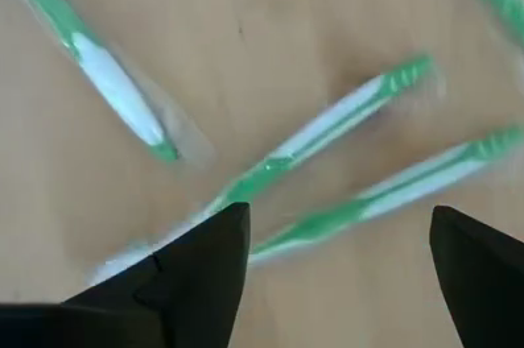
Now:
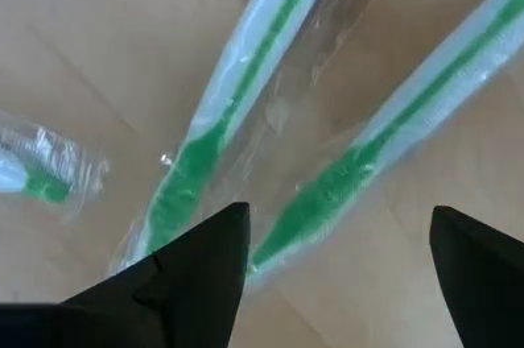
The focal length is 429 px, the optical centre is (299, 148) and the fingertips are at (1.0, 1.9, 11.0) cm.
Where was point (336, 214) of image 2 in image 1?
[330, 232]
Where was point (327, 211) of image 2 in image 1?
[325, 229]
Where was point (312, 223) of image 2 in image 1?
[309, 233]
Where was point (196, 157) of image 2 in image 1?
[274, 166]
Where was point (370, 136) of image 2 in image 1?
[369, 195]
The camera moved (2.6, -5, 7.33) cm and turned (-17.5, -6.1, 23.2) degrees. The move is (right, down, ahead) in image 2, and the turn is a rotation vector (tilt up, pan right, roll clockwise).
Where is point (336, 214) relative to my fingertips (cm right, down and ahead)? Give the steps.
Same point in image 1: (330, 232)
Lens distortion: small
Without the rotation = (330, 232) rotated by (17.5, 6.1, -23.2) degrees = (380, 75)
Parallax in y = 75 - 214 = -139 px
Pixels from centre = 75 - 148 = -73 px
Depth = (focal length × move down - pixels from centre × move ahead) / parallax = (429 × (-5) - (-73) × 7.33) / (-139) = (-2145 - (-535.09)) / (-139) = -1609.91 / (-139) = 11.6 cm
Right of the camera = (x - centre x) × depth / focal length = (336 - 299) × 11.6 / 429 = 1.0 cm
Down from the camera = (y - centre y) × depth / focal length = (214 - 148) × 11.6 / 429 = 1.8 cm
Offset = (right, down, depth) - fingertips = (1.0, 1.8, 11.6) - (1.0, 1.9, 11.0) = (0.0, -0.1, 0.6) cm
Would the fingertips close on that exact spot? maybe
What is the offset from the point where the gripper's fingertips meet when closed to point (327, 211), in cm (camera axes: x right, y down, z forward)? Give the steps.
Same point in image 1: (325, 229)
Lens distortion: small
Without the rotation = (325, 229) rotated by (17.5, 6.1, -23.2) degrees = (374, 74)
Parallax in y = 74 - 211 = -137 px
Pixels from centre = 74 - 148 = -74 px
Depth = (focal length × move down - pixels from centre × move ahead) / parallax = (429 × (-5) - (-74) × 7.33) / (-137) = (-2145 - (-542.42)) / (-137) = -1602.58 / (-137) = 11.7 cm
Right of the camera = (x - centre x) × depth / focal length = (327 - 299) × 11.7 / 429 = 0.8 cm
Down from the camera = (y - centre y) × depth / focal length = (211 - 148) × 11.7 / 429 = 1.7 cm
Offset = (right, down, depth) - fingertips = (0.8, 1.7, 11.7) - (1.0, 1.9, 11.0) = (-0.2, -0.2, 0.7) cm
Would the fingertips close on that exact spot? maybe
